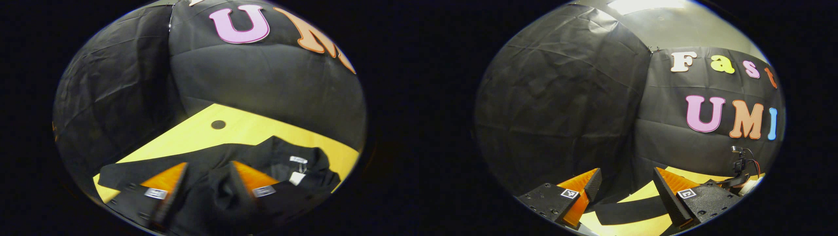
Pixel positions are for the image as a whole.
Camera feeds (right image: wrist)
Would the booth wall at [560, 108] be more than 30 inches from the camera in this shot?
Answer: No.
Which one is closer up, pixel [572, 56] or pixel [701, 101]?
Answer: Pixel [572, 56].
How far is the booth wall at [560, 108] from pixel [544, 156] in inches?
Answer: 9.2 inches.
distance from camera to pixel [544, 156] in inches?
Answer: 11.4 inches.
